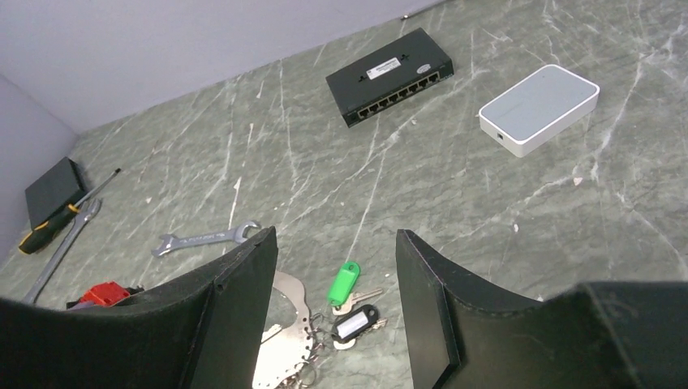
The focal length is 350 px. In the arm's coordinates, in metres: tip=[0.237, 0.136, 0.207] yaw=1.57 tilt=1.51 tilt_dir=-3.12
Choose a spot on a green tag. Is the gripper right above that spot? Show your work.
Green tag: pixel (350, 271)
Going straight down, the gripper lands at: (434, 342)
Gap right in the picture ≈ -0.076 m
Gap up in the picture ≈ 0.076 m
Picture right, in the arm's axes = (cos(yaw), sin(yaw)) = (cos(1.57), sin(1.57)) = (0.001, 1.000)
Picture up, in the arm's axes = (-sin(yaw), cos(yaw)) = (-1.000, 0.001)
Move = gap right × picture right + gap up × picture up = -0.076 × (0.001, 1.000) + 0.076 × (-1.000, 0.001) = (-0.076, -0.076) m
Goal = tip + move = (0.237, 0.136) + (-0.076, -0.076) = (0.161, 0.060) m
Length of the move = √((-0.076)² + (-0.076)²) = 0.107 m
Lined up (within 0.02 m)? 0.107 ≥ 0.02, so no
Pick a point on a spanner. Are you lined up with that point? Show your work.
Spanner: pixel (173, 243)
Going straight down, the gripper lands at: (434, 342)
Gap right in the picture ≈ -0.337 m
Gap up in the picture ≈ 0.157 m
Picture right, in the arm's axes = (cos(yaw), sin(yaw)) = (cos(1.57), sin(1.57)) = (0.001, 1.000)
Picture up, in the arm's axes = (-sin(yaw), cos(yaw)) = (-1.000, 0.001)
Move = gap right × picture right + gap up × picture up = -0.337 × (0.001, 1.000) + 0.157 × (-1.000, 0.001) = (-0.157, -0.337) m
Goal = tip + move = (0.237, 0.136) + (-0.157, -0.337) = (0.080, -0.201) m
Length of the move = √((-0.157)² + (-0.337)²) = 0.372 m
Lined up (within 0.02 m)? 0.372 ≥ 0.02, so no
